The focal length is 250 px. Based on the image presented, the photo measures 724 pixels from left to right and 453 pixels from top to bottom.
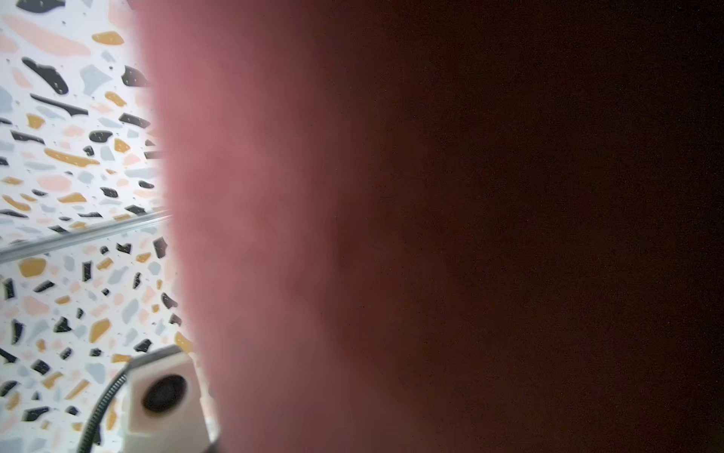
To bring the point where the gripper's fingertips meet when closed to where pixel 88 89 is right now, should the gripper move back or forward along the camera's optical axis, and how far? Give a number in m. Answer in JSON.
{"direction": "forward", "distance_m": 0.318}

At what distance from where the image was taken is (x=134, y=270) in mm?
732

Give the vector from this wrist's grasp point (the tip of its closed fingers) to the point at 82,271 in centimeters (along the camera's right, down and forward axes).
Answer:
(-77.5, 7.5, 62.4)

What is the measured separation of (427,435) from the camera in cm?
4.7

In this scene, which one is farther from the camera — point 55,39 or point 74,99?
point 74,99

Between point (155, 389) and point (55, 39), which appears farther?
point (55, 39)

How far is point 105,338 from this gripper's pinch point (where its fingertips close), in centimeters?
93.5

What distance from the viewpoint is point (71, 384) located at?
0.66 m

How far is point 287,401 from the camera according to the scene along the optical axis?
0.08 m

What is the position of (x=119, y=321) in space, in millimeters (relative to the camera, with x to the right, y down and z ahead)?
(-655, 251, 700)

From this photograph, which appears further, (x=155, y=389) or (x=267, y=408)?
(x=155, y=389)

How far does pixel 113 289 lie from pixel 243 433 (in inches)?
36.89

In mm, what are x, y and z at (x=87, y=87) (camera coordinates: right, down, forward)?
(-434, -206, 409)

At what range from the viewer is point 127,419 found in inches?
5.43

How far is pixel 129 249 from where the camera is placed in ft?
2.44

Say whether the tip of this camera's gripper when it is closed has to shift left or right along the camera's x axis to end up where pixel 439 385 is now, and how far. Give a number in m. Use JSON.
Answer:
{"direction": "right", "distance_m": 0.016}

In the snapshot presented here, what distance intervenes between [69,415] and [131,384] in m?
0.87

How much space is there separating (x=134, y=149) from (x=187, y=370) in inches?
22.97

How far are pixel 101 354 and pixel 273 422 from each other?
0.93 meters

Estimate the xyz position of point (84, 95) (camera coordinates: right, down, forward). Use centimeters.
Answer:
(-44.9, -19.8, 41.8)

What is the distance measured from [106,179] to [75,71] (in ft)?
0.93

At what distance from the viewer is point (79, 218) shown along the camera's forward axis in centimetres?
67.6

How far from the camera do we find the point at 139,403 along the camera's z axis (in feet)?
0.46

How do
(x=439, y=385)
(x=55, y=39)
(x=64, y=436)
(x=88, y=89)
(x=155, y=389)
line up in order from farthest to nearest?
(x=64, y=436)
(x=88, y=89)
(x=55, y=39)
(x=155, y=389)
(x=439, y=385)

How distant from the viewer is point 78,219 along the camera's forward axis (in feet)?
2.23

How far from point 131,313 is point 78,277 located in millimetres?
181

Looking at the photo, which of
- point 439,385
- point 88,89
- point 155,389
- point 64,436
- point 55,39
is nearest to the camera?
point 439,385
